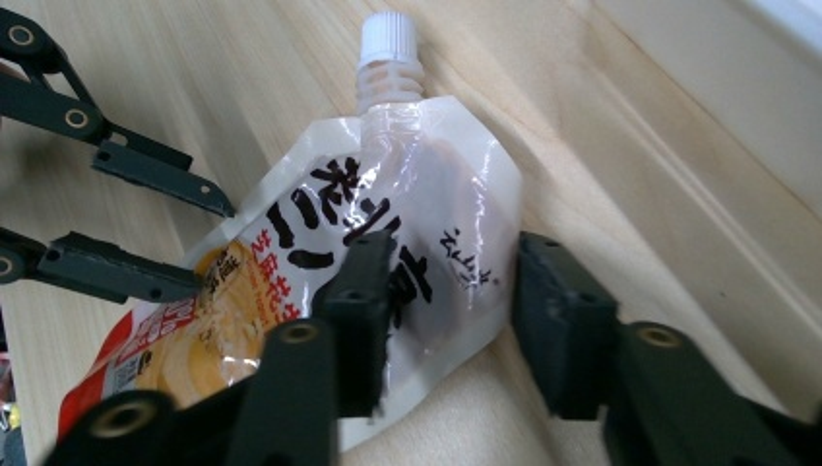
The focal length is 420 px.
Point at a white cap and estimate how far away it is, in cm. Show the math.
Location: (388, 33)
Endpoints: (362, 40), (414, 35)
Size in the image = sqrt((414 - 362)**2 + (40 - 35)**2) = 52 px
Actual size ~ 1.5 cm
Distance from the camera = focal length * actual size / size in the image = 420 * 1.5 / 52 = 12.1 cm
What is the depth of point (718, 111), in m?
0.100
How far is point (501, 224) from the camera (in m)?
0.094
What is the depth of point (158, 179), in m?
0.130
